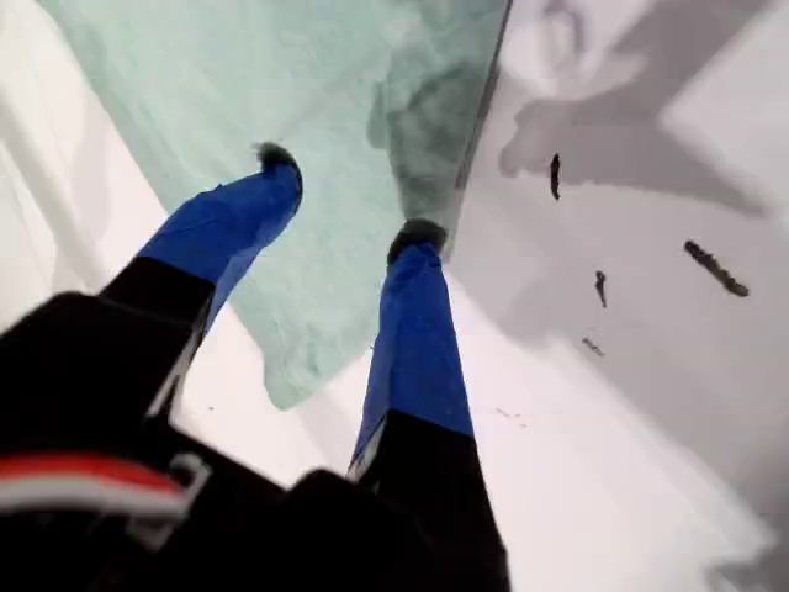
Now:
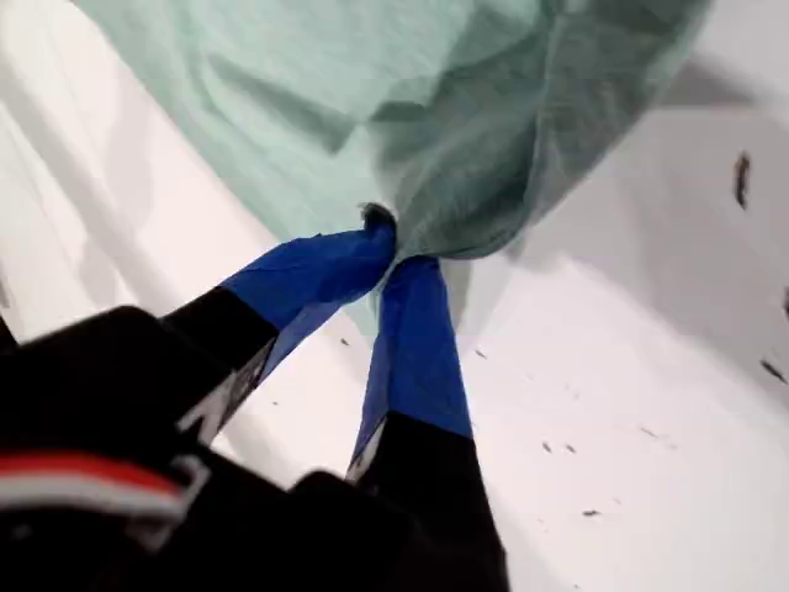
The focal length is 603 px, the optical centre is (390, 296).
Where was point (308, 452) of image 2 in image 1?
[237, 454]
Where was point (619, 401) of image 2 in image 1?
[475, 376]
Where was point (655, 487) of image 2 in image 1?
[514, 463]
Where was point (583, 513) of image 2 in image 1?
hidden
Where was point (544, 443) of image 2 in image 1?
hidden
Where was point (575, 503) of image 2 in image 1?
hidden
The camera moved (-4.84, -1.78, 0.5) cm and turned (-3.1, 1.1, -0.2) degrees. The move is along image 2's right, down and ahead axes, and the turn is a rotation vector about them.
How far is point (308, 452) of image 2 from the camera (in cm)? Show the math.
In image 1: (237, 454)
Lens distortion: small
Without the rotation = (237, 454) rotated by (3.1, -1.1, 0.2) degrees = (226, 420)
Parallax in x = 226 - 308 = -82 px
Pixels from centre = 226 - 390 = -164 px
Depth = (focal length × move right - pixels from centre × move ahead) / parallax = (603 × (-4.84) - (-164) × 0.5) / (-82) = (-2918.52 - (-82)) / (-82) = -2836.52 / (-82) = 34.6 cm
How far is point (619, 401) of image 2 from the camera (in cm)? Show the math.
In image 1: (475, 376)
Lens distortion: small
Without the rotation = (475, 376) rotated by (3.1, -1.1, 0.2) degrees = (463, 343)
Parallax in x = 463 - 619 = -156 px
Pixels from centre = 463 - 390 = 73 px
Depth = (focal length × move right - pixels from centre × move ahead) / parallax = (603 × (-4.84) - 73 × 0.5) / (-156) = (-2918.52 - 36.5) / (-156) = -2955.02 / (-156) = 18.9 cm
